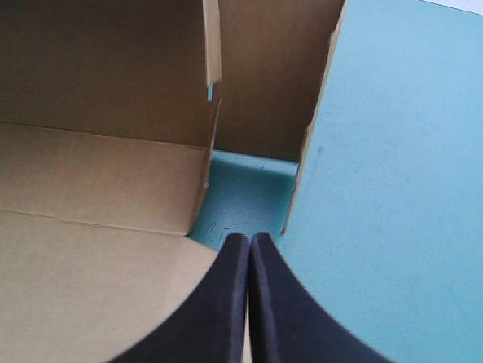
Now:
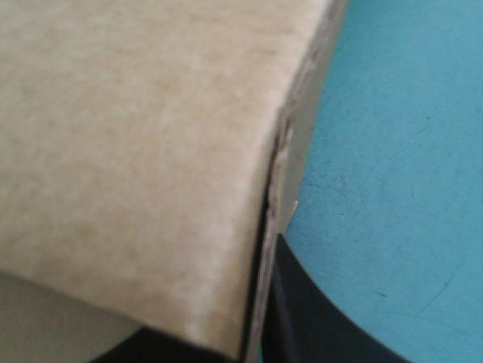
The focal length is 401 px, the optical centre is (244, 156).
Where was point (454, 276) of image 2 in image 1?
[269, 163]
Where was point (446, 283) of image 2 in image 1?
[266, 167]
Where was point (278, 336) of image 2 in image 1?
on the gripper
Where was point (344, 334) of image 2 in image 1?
on the gripper
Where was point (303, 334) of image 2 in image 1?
on the gripper
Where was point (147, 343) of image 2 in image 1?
on the gripper
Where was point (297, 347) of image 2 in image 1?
on the gripper
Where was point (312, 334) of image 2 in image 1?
on the gripper
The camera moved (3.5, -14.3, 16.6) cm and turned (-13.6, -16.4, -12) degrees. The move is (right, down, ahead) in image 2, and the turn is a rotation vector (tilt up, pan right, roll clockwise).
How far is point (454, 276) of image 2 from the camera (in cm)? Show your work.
Match in image 1: (269, 163)
Lens distortion: small
Corrected for the turn = (269, 163) rotated by (13.6, 16.4, 12) degrees = (400, 82)
Parallax in y = 82 − 276 = -194 px
Pixels from centre = 82 − 156 = -74 px
Depth = (focal length × move down − pixels from centre × move ahead) ÷ parallax = (401 × (-14.3) − (-74) × 16.6) ÷ (-194) = (-5734.3 − (-1228.4)) ÷ (-194) = -4505.9 ÷ (-194) = 23.2 cm
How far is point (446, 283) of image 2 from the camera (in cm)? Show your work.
Match in image 1: (266, 167)
Lens distortion: small
Corrected for the turn = (266, 167) rotated by (13.6, 16.4, 12) degrees = (395, 86)
Parallax in y = 86 − 283 = -197 px
Pixels from centre = 86 − 156 = -70 px
Depth = (focal length × move down − pixels from centre × move ahead) ÷ parallax = (401 × (-14.3) − (-70) × 16.6) ÷ (-197) = (-5734.3 − (-1162)) ÷ (-197) = -4572.3 ÷ (-197) = 23.2 cm
